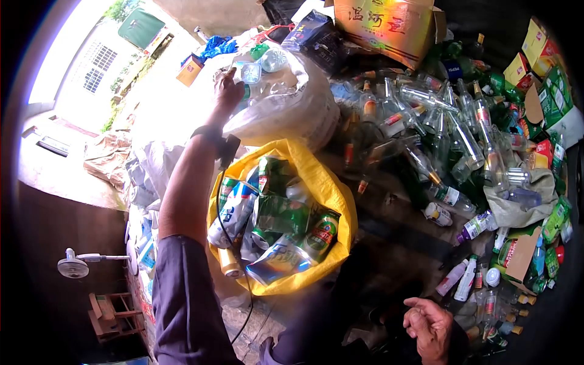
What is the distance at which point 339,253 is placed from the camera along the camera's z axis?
327mm

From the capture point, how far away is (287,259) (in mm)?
385

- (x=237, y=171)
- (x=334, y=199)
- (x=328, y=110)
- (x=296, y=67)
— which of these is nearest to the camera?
(x=334, y=199)

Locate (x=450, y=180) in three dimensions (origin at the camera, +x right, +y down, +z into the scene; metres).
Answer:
(0.612, -0.010, 0.616)

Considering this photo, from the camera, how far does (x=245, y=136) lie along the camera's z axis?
484 mm

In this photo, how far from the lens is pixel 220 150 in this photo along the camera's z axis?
12.33 inches

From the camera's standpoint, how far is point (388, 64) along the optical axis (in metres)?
0.778

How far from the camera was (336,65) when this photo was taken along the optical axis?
757mm

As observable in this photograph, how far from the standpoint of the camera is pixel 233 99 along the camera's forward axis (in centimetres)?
33.1

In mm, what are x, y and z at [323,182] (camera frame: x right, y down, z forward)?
(34, 0, 351)

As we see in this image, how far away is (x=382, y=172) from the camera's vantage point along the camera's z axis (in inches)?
26.50

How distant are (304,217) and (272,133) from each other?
26.3 cm

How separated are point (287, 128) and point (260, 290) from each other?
431 millimetres

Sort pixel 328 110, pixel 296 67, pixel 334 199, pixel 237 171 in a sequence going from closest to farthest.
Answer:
pixel 334 199, pixel 296 67, pixel 237 171, pixel 328 110

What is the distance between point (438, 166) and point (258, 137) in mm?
640

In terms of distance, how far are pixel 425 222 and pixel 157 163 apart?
3.170 ft

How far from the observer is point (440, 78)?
2.075 ft

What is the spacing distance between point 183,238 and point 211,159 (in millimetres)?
142

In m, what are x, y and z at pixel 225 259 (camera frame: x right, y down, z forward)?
(-0.191, 0.187, 0.399)

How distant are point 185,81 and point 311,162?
5.025 feet

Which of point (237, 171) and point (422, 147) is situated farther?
point (422, 147)

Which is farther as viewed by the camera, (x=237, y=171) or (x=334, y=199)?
(x=237, y=171)
